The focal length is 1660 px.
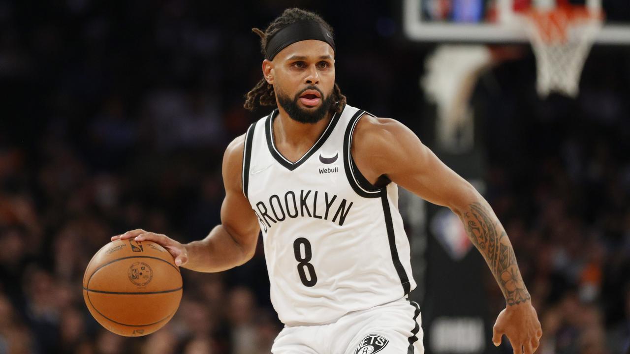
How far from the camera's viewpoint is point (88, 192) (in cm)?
2002

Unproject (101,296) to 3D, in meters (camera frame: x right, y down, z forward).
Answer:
(-1.05, 0.58, 8.12)

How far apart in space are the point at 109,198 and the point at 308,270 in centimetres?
1281

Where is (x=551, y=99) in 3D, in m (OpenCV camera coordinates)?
(3.94, -1.30, 27.77)

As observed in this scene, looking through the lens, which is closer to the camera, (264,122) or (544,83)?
(264,122)

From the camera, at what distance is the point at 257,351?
17.9 meters

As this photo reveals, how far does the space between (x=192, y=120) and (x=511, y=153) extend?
19.6 feet

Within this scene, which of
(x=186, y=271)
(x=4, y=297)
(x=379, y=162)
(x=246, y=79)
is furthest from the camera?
(x=246, y=79)

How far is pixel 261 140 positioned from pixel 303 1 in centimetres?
1977

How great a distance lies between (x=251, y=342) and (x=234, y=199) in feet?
30.4

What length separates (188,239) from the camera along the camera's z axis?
2087cm

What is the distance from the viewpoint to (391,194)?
809cm

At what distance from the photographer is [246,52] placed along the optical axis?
25.2 m

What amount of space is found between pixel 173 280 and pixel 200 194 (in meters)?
13.3

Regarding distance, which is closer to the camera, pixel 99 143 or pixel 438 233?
pixel 438 233

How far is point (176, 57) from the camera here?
24.3m

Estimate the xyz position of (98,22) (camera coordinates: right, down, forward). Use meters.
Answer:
(-3.12, -2.22, 23.87)

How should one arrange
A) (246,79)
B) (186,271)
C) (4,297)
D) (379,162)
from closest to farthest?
(379,162) → (4,297) → (186,271) → (246,79)

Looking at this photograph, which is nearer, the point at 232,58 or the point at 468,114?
the point at 468,114

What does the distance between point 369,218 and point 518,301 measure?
31.9 inches

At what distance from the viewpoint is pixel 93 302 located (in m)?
8.20

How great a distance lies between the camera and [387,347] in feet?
23.9

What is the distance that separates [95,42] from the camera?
926 inches
